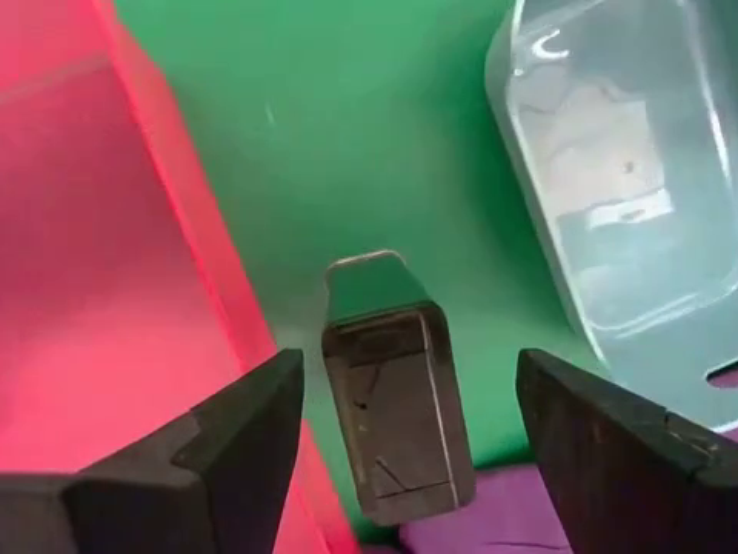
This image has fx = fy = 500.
Estimate the distance between the camera and the spot at (417,294). Measure in m.
=> 0.13
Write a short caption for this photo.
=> Gripper reaching toward a small dark object
The spot at (655,106) is how far from the camera? Measure in m.
=> 0.19
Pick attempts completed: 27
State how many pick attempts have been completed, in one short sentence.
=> 27 pick attempts have been completed.
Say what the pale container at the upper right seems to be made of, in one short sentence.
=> It seems to be made of smooth, shiny plastic.
Let me know whether the small dark tin @ (394,407) is farther from the camera than 0.24 meters. True or false?
=> false
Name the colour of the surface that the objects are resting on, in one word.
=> Green
